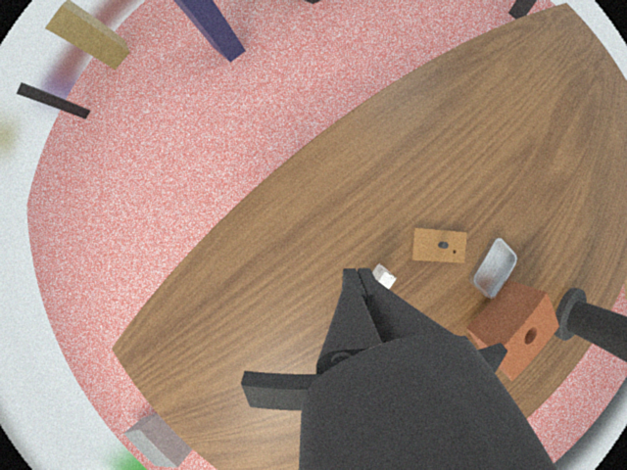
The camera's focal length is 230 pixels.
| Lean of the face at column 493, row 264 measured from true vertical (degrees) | 90° |
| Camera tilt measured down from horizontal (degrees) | 81° |
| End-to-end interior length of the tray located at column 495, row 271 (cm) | 6.0 centimetres |
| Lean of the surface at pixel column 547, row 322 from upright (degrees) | 90° |
